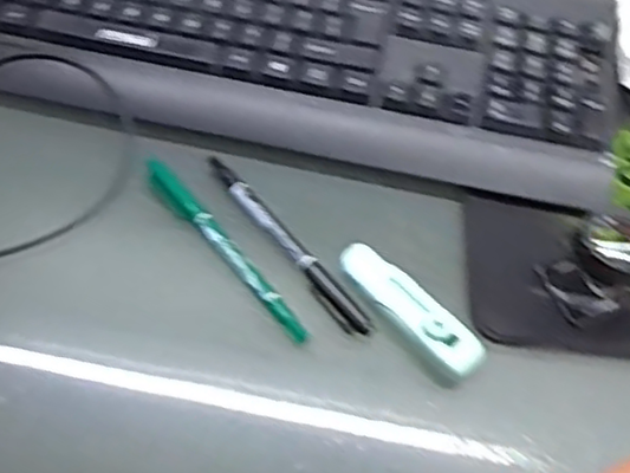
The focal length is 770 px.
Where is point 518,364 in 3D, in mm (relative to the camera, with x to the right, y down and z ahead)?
(107, 68, 411)

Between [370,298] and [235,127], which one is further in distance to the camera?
[235,127]

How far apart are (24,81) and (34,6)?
0.165 feet

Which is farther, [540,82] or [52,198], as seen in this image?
[540,82]

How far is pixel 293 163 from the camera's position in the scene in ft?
1.541

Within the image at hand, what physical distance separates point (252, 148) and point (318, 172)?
4.3 cm

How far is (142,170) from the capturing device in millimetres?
445

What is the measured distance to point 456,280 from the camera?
43.4 cm

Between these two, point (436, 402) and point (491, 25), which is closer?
point (436, 402)

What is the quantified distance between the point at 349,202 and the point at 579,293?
5.44 inches

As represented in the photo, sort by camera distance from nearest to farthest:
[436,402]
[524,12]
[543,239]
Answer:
[436,402] → [543,239] → [524,12]

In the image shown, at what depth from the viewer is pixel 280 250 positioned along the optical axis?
423mm

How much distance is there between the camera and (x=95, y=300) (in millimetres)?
402

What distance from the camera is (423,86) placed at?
47.1cm

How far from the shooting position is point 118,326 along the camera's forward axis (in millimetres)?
399

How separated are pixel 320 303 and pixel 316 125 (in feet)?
0.391

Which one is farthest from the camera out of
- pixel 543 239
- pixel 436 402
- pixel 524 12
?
pixel 524 12

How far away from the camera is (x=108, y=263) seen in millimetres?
413

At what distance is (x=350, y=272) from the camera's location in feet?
1.364

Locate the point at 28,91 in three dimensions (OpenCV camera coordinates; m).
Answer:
(-0.174, -0.088, 0.464)

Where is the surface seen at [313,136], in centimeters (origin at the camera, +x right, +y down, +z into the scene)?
(-0.1, -6.1, 47.3)

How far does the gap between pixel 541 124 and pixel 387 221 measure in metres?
0.111

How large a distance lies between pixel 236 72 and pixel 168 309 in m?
0.155
